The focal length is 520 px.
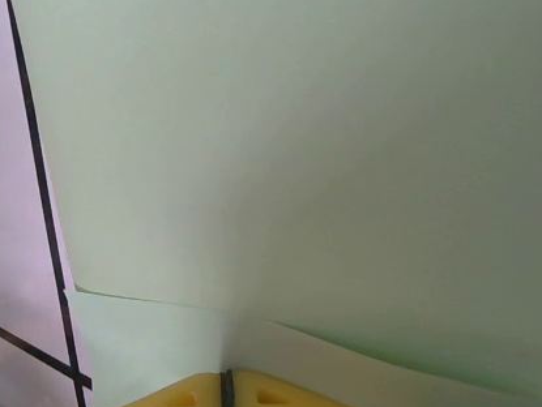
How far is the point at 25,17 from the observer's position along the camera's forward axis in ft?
0.333

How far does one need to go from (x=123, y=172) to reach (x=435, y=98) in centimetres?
5.9

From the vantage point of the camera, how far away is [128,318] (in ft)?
0.347

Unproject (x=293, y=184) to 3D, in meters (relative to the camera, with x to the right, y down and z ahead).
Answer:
(0.003, -0.003, 0.075)

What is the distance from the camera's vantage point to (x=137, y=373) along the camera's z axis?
0.358 ft

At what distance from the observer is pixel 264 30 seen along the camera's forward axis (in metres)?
0.071

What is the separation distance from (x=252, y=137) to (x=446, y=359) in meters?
0.040

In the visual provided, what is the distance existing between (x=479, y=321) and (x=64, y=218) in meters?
0.086

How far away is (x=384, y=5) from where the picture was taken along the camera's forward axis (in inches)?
2.39

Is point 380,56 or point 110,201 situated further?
point 110,201

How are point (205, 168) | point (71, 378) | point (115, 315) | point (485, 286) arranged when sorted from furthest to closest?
point (71, 378) → point (115, 315) → point (205, 168) → point (485, 286)

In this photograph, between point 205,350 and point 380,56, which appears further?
point 205,350

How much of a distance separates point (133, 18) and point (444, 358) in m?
0.070

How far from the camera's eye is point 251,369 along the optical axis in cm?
8.9

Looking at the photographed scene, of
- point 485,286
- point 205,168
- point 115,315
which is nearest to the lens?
point 485,286

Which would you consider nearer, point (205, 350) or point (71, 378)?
point (205, 350)

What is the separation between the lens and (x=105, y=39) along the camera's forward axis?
9.0 cm

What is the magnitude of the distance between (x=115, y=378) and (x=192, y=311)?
1.44 inches

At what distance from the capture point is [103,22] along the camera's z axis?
0.291ft

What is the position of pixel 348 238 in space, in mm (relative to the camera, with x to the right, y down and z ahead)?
(10, 5, 72)

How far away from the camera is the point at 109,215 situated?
0.102m

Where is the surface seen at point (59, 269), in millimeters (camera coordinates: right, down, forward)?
(-51, 16, 119)

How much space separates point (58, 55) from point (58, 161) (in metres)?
0.022
